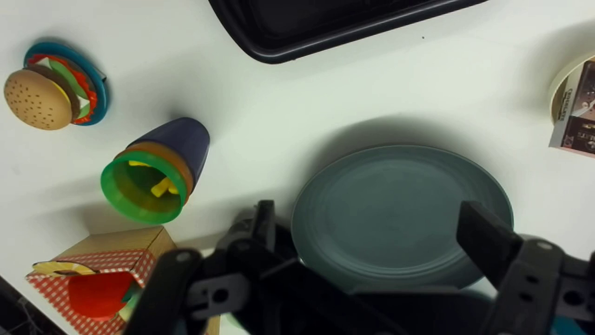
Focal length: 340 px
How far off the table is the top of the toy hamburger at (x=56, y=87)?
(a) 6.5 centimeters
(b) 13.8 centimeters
(a) 6.5 centimeters
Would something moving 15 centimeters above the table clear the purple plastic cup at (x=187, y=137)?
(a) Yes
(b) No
(a) Yes
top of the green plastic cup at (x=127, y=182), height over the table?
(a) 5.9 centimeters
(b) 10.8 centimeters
(b) 10.8 centimeters
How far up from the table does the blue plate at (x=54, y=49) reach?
1.5 centimeters.
